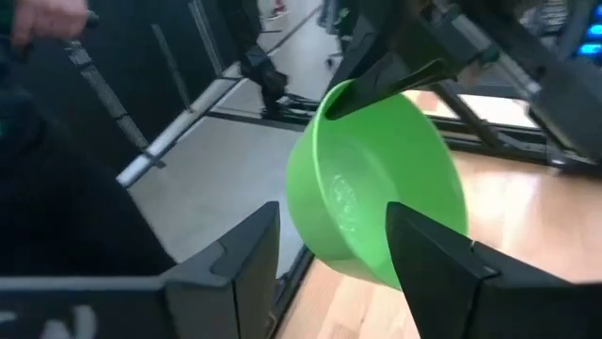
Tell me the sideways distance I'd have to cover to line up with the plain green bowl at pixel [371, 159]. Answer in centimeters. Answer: My estimate is 4.2 cm to the right.
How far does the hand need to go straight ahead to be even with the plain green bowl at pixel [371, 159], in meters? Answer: 0.121 m along the approach axis.
